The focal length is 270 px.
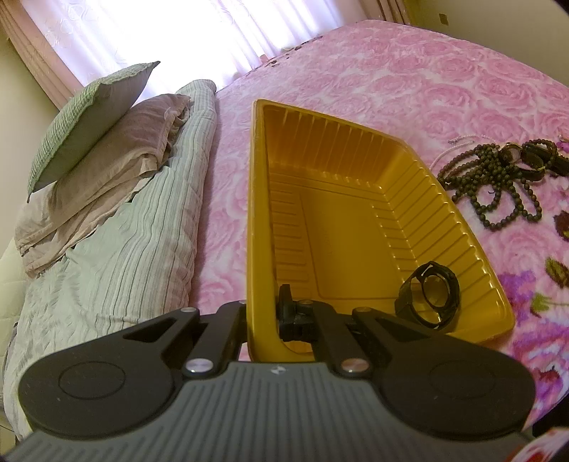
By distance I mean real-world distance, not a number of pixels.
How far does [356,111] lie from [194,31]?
152.7 cm

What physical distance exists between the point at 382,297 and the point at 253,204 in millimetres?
137

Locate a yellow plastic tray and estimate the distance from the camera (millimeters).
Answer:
(341,170), 310 millimeters

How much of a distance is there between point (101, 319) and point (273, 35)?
1.828 m

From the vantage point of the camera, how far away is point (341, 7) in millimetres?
1322

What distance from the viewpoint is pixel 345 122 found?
0.926ft

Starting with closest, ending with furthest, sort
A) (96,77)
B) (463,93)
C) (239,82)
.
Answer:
(463,93) < (239,82) < (96,77)

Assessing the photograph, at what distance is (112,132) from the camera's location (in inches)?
20.48

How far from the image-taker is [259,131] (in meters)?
0.211

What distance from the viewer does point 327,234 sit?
24.3 centimetres

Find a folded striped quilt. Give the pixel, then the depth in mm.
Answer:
(117, 248), 354 mm

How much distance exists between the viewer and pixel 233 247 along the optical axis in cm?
38.9

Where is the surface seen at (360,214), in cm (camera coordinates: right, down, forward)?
(8.7, -1.2, 27.4)

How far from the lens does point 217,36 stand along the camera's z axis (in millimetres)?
1384

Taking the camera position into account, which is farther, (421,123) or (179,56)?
(179,56)

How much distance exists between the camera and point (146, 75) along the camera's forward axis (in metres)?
0.624

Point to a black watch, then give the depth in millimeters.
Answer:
[429, 296], 201 millimeters

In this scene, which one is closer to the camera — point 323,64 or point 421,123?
point 421,123

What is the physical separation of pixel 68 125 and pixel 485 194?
740 mm

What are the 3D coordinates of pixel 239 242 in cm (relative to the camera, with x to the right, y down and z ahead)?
(-5.8, 2.5, 38.8)
